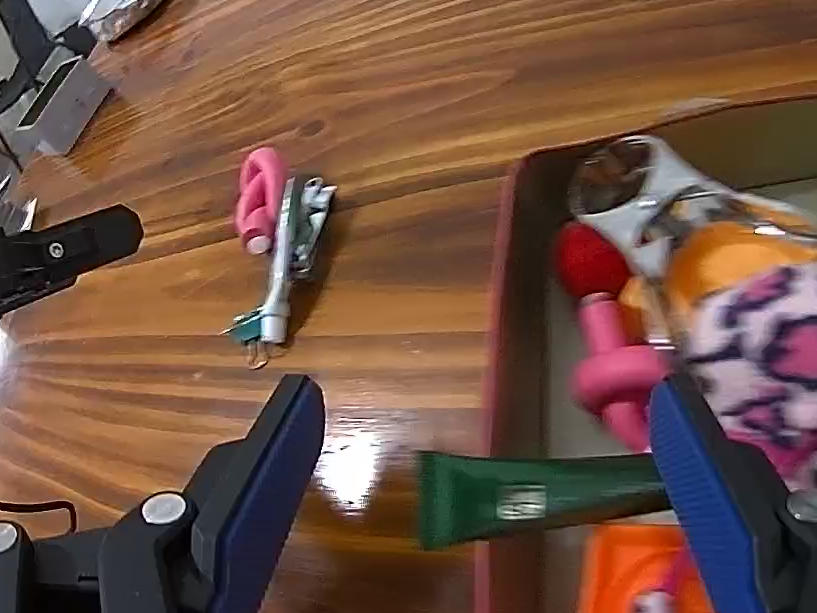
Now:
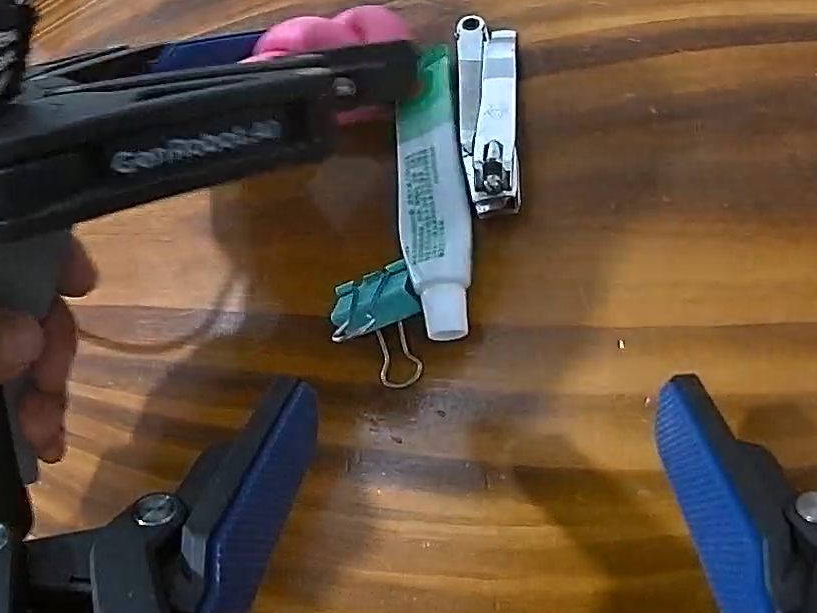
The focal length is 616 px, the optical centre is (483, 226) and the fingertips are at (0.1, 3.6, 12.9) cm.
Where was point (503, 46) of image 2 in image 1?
[323, 195]
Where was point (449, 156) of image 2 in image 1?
[287, 251]
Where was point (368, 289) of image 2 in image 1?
[246, 318]
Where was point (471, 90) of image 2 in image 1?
[304, 219]
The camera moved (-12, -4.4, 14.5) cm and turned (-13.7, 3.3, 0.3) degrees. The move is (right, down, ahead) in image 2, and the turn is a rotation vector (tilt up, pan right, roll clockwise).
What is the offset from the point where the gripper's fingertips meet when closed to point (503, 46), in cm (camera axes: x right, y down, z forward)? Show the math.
In image 1: (323, 195)
Lens distortion: small
Without the rotation = (323, 195) rotated by (13.7, -3.3, -0.3) degrees = (276, 42)
Shift in x = 276 - 503 = -227 px
Pixels from centre = 276 - 483 = -207 px
Depth = (focal length * move right - pixels from centre * move ahead) / shift = (616 * (-12) - (-207) * 14.5) / (-227) = (-7392 - (-3001.5)) / (-227) = -4390.5 / (-227) = 19.3 cm
Right of the camera ≈ 0.6 cm
Down from the camera ≈ -5.8 cm
From the fingertips = (right, down, depth) - fingertips = (0.6, -5.8, 19.3) - (0.1, 3.6, 12.9) = (0.5, -9.4, 6.4) cm
Would the fingertips close on that exact spot? no
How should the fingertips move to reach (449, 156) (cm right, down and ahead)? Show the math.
In image 1: (287, 251)
Lens distortion: small
Without the rotation = (287, 251) rotated by (13.7, -3.3, -0.3) degrees = (243, 102)
Shift in x = 243 - 449 = -206 px
Pixels from centre = 243 - 483 = -240 px
Depth = (focal length * move right - pixels from centre * move ahead) / shift = (616 * (-12) - (-240) * 14.5) / (-206) = (-7392 - (-3480)) / (-206) = -3912 / (-206) = 19.0 cm
Right of the camera = (x - centre x) * depth / focal length = (449 - 483) * 19.0 / 616 = -1.0 cm
Down from the camera = (y - centre y) * depth / focal length = (156 - 226) * 19.0 / 616 = -2.2 cm
From the fingertips = (right, down, depth) - fingertips = (-1.0, -2.2, 19.0) - (0.1, 3.6, 12.9) = (-1.1, -5.8, 6.1) cm
Would the fingertips close on that exact spot? no
